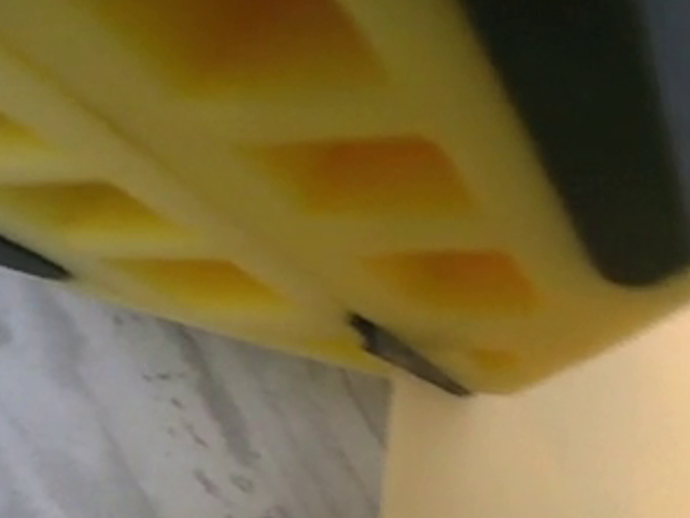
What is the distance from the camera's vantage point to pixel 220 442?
0.106 metres

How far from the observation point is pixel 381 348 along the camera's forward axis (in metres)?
0.068

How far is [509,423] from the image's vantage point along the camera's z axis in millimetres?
92

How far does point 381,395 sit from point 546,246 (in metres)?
0.072

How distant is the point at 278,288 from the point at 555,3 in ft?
0.120

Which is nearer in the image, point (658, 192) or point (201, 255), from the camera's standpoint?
point (658, 192)

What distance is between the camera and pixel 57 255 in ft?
0.212

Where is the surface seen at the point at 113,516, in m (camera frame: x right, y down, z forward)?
(-0.025, 0.028, 0.099)

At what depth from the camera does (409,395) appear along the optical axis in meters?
0.081

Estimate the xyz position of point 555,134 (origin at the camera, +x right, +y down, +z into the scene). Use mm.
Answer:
(8, -5, 36)

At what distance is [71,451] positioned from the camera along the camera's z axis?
0.101 metres

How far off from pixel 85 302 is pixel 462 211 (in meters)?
0.074

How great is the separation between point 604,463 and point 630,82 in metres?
0.082

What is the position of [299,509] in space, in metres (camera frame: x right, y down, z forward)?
(-0.005, 0.029, 0.105)

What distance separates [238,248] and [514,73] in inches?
1.07

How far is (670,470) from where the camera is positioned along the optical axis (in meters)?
0.112

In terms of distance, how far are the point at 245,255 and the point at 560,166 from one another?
0.025 meters

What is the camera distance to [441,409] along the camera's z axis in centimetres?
8.4

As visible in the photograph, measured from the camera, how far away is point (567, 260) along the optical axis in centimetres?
4.7
